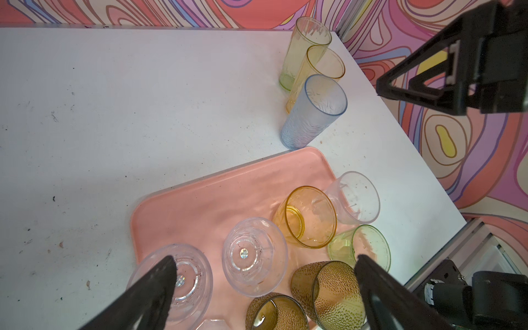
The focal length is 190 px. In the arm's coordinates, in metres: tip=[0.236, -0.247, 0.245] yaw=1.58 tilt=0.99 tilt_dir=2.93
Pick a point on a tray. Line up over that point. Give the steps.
Tray: pixel (193, 214)
Where the gripper would land: (218, 267)
Error right in the image ≈ -0.049 m
Error up in the image ≈ 0.071 m
Image right, in the arm's axes = (cos(yaw), sin(yaw)) = (cos(1.58), sin(1.58)) = (-0.009, 1.000)
Image up, in the arm's axes = (-sin(yaw), cos(yaw)) = (-1.000, -0.009)
Move = error right × image right + error up × image up = -0.049 × (-0.009, 1.000) + 0.071 × (-1.000, -0.009) = (-0.071, -0.050) m
New position = tip + move = (0.236, -0.247) + (-0.071, -0.050) = (0.165, -0.297) m
Distance to move = √((-0.071)² + (-0.050)²) = 0.087 m
Lined up to begin with (within 0.02 m)? 0.087 ≥ 0.02, so no
